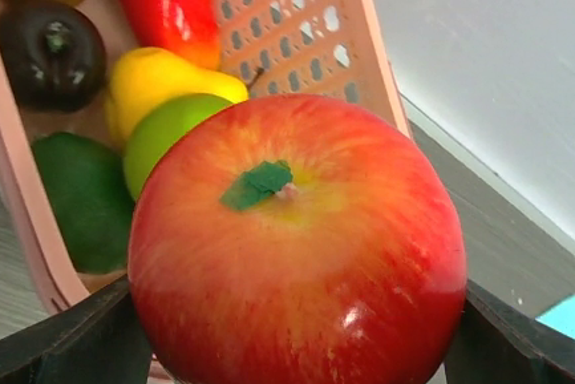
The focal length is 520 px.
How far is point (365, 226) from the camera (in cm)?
10.1
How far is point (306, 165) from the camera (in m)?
0.109
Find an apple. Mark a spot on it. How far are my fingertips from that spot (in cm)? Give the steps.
Where the fingertips would meet: pixel (294, 282), depth ≈ 14.9 cm
Apple: pixel (296, 257), depth ≈ 9.8 cm
Ahead = object depth - fingertip depth = 9.8 - 14.9 = -5.1 cm
Right of the fingertips ≈ 0.1 cm
Down from the fingertips ≈ -1.1 cm
Distance = √(ahead² + right² + down²) = √((-5.1)² + 0.1² + (-1.1)²) = 5.2 cm
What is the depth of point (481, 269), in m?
0.593
